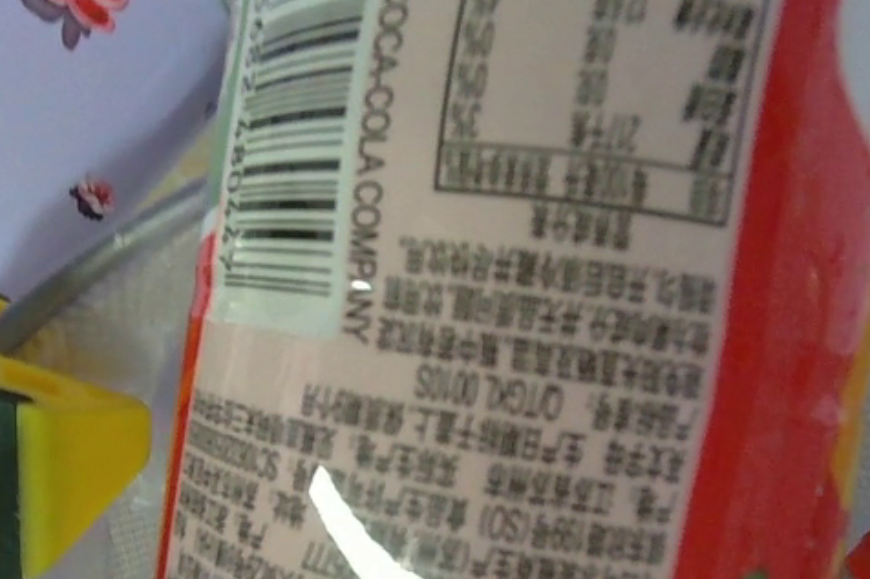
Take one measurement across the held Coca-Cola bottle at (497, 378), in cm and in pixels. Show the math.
Physical size: about 5.1 cm
Endpoints: (192, 335), (838, 427)
Size in the image = sqrt((838 - 192)^2 + (427 - 335)^2) = 653 px
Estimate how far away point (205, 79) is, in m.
0.69
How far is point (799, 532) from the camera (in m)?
0.05
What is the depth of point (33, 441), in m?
0.13
